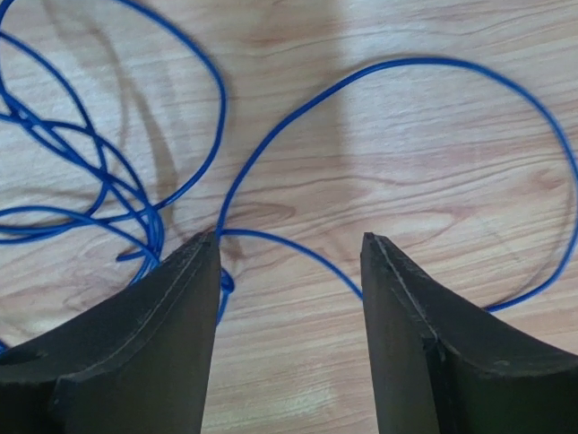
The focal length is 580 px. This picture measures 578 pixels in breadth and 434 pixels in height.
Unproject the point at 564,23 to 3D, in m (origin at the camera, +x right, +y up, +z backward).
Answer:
(0.076, 0.053, -0.155)

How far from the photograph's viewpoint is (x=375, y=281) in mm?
120

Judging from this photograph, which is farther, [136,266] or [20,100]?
[136,266]

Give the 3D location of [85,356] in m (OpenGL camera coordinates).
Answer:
(-0.026, -0.018, -0.075)

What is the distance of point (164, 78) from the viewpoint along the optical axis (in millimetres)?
157

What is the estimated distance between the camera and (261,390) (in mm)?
219

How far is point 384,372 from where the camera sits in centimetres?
10.9

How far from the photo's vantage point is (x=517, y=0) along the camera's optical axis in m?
0.15

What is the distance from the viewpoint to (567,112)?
6.64 inches

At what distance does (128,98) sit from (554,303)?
0.523 ft

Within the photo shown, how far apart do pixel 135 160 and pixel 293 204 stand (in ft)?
0.16

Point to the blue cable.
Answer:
(129, 195)

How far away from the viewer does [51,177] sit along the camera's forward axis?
0.558ft

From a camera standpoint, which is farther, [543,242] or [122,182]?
[543,242]

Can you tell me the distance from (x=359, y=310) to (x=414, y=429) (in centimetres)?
11.9

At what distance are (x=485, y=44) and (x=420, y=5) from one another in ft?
0.07

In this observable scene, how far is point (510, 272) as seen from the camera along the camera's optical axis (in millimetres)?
198

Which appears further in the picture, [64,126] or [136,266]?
[136,266]
